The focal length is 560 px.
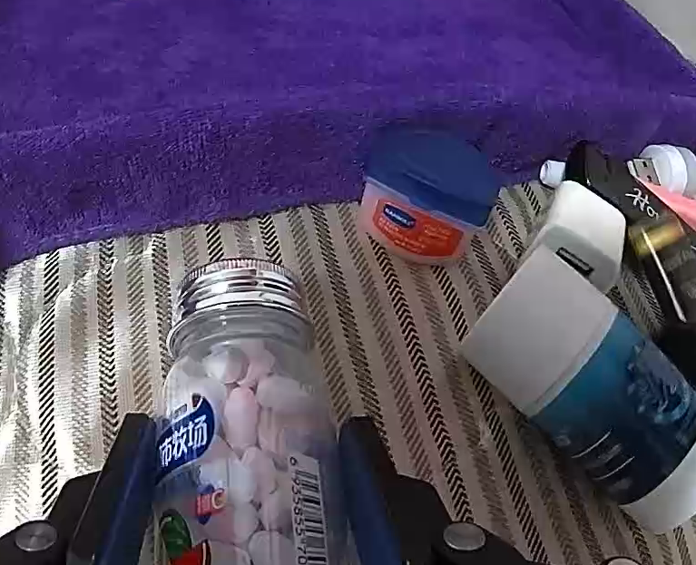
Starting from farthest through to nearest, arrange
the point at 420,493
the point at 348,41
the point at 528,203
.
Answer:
the point at 348,41
the point at 528,203
the point at 420,493

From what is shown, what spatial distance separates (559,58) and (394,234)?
16.6 cm

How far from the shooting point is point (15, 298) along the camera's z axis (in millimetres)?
132

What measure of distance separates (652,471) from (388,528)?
78 mm

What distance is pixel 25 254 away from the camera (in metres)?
0.136

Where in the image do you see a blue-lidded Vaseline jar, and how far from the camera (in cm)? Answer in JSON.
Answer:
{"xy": [424, 196], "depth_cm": 14.1}

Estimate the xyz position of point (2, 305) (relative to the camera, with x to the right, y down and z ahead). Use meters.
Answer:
(-0.093, 0.006, 0.130)

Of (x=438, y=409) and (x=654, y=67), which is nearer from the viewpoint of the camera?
(x=438, y=409)

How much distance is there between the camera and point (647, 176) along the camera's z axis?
0.652ft

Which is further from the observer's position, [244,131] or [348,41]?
[348,41]

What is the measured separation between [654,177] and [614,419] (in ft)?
0.407

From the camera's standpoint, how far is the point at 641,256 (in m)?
0.162

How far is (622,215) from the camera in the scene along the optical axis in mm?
164

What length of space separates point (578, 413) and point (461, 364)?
0.120ft

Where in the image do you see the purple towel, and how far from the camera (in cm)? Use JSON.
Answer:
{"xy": [255, 68], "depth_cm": 19.8}

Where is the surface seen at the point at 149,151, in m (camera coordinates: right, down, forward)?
(-0.048, -0.033, 0.129)

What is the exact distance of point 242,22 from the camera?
0.215m

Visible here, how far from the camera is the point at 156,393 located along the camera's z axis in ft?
0.416

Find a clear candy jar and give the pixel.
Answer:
[245, 476]

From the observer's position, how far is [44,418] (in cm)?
11.6
